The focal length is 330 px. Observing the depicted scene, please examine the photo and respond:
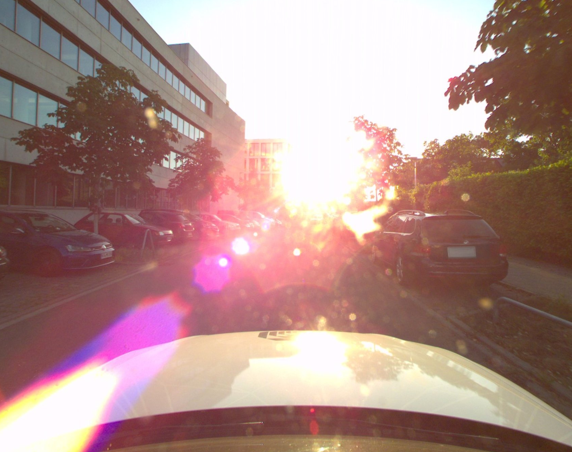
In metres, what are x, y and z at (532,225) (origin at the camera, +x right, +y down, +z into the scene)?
(6.63, -0.03, 8.99)

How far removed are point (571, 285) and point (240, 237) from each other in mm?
17687

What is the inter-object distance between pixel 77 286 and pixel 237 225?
16664 mm

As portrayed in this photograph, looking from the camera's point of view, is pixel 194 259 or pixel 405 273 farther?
pixel 194 259

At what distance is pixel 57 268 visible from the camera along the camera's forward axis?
7.38m

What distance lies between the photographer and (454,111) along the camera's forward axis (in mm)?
4093

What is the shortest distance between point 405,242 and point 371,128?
7.79 metres

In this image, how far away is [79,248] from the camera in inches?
300

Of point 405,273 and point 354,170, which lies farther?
point 354,170

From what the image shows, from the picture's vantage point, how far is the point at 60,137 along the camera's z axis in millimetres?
9576

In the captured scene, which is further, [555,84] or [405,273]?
[405,273]

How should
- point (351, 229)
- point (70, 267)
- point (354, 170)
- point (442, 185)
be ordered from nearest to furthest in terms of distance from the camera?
1. point (70, 267)
2. point (354, 170)
3. point (442, 185)
4. point (351, 229)

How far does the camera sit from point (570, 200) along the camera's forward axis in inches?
303

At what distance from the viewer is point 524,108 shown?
131 inches

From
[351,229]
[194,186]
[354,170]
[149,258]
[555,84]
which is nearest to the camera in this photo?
[555,84]

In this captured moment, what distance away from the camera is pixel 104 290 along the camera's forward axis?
6.55 m

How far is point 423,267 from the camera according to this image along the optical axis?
5802 mm

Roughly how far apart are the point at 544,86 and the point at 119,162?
34.4 ft

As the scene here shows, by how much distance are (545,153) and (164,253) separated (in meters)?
15.1

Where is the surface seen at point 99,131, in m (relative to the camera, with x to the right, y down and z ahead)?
(-5.29, -2.62, 9.07)

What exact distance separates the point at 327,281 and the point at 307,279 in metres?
0.45

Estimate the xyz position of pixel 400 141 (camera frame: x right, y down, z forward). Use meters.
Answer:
(4.38, -3.21, 12.50)

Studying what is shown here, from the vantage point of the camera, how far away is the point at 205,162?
19.3 m
